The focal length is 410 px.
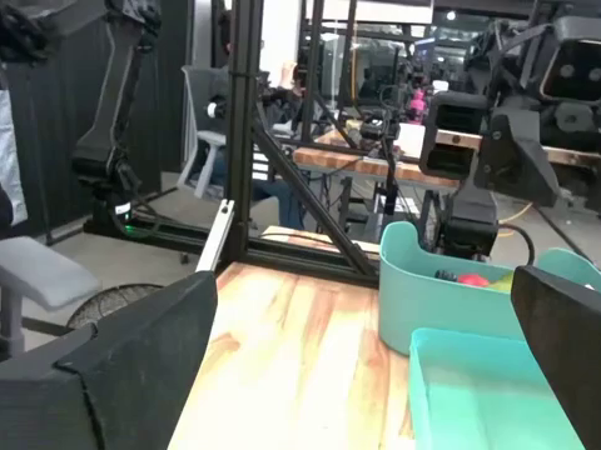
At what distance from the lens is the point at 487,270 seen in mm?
575

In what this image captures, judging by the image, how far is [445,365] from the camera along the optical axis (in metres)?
0.44

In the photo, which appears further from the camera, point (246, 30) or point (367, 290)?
point (367, 290)

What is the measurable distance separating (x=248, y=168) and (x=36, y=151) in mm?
2337

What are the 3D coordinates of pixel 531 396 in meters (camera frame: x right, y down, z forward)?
(0.258, 0.193, 0.432)

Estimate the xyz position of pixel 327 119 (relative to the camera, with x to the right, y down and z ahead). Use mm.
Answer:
(134, -508, 1948)

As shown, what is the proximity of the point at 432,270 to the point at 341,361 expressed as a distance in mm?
214

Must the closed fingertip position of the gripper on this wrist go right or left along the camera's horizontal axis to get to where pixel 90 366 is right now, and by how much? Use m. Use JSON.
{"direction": "left", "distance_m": 0.051}

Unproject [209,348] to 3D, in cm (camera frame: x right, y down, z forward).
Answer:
(-10.4, 14.3, 48.3)

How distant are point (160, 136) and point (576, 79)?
11.904ft

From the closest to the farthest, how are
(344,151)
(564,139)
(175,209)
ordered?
(564,139), (344,151), (175,209)

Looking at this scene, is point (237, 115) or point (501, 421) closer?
point (501, 421)

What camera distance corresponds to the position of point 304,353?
48.7 cm

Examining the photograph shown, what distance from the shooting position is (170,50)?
347.1cm

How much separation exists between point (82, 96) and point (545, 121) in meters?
2.98

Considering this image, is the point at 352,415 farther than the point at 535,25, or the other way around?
the point at 352,415

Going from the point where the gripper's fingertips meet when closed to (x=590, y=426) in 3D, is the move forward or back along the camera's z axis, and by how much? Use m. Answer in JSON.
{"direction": "back", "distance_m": 0.032}

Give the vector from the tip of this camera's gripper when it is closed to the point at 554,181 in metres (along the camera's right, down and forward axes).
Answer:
(0.120, -0.041, 0.104)

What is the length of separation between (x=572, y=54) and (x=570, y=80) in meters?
0.02

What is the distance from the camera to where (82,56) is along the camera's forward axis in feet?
8.66

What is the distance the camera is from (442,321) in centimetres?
43.3

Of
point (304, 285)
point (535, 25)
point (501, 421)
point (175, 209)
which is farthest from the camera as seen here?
point (175, 209)

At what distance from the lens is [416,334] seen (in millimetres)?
420

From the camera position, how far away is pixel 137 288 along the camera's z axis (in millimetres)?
1145

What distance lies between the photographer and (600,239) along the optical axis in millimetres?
3403

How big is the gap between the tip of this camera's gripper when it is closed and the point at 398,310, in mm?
376

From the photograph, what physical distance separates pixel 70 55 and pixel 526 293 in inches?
119.55
